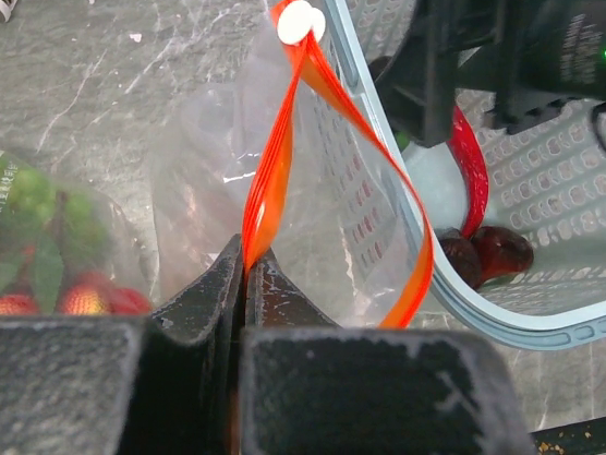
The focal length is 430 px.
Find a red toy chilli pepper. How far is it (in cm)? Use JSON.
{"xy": [462, 144], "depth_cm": 41.8}
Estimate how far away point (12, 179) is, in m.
0.32
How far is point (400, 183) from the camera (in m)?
0.26
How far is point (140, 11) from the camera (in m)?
0.46
